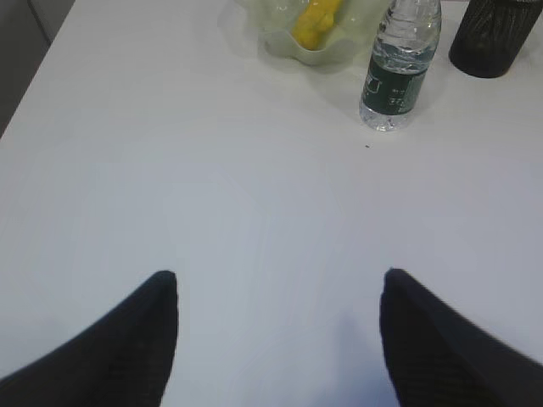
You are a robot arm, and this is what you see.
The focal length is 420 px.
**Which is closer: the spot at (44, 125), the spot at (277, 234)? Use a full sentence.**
Weighing the spot at (44, 125) against the spot at (277, 234) for camera distance, the nearer is the spot at (277, 234).

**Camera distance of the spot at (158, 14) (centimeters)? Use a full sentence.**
Seen from the camera, the spot at (158, 14) lies at a depth of 60.8 cm.

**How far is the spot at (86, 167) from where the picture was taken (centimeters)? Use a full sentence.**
The distance between the lens and the spot at (86, 167) is 43.6 cm.

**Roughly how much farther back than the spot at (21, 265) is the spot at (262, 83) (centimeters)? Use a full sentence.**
Relative to the spot at (21, 265), the spot at (262, 83) is further back by 15.7 cm.

